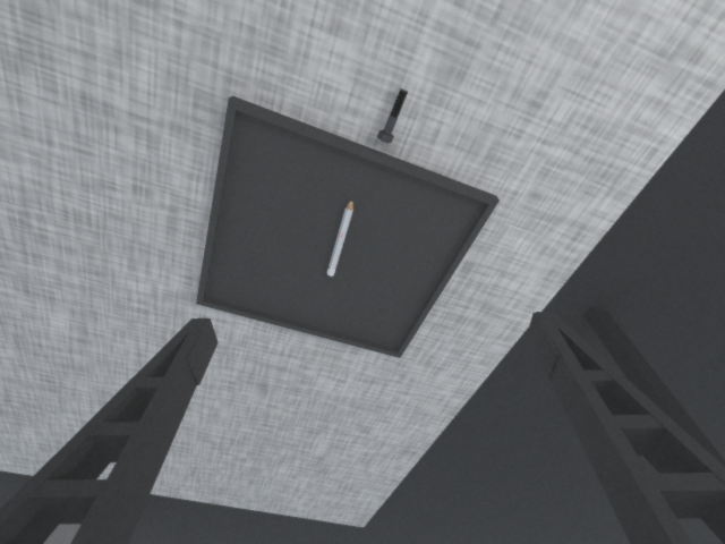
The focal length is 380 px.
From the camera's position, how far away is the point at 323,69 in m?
0.315

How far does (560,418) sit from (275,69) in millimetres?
1956

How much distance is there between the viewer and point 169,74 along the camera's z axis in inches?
12.49

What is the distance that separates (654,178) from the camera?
1100 millimetres

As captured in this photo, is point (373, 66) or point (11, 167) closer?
point (373, 66)

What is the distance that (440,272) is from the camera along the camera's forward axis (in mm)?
429

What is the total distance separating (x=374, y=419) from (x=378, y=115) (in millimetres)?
452

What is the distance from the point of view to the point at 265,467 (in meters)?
0.679

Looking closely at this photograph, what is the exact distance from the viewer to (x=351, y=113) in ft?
1.098

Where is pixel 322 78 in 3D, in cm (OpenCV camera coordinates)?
(-3.4, -16.2, 31.9)

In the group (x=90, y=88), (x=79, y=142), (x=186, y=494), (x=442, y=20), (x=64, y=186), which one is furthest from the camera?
(x=186, y=494)

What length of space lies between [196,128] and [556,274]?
1.324 ft

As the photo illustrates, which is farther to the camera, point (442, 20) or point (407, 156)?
point (407, 156)

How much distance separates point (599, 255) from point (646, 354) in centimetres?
58.4

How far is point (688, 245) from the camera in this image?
48.39 inches

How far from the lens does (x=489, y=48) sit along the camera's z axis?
12.02 inches

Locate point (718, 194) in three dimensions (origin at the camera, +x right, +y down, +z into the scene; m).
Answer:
(1.054, -0.230, 1.127)
